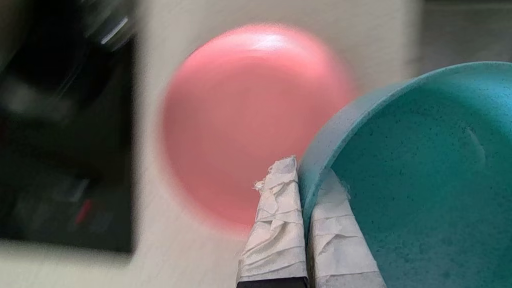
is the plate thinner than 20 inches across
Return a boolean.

True

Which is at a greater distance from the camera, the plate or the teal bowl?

The plate.

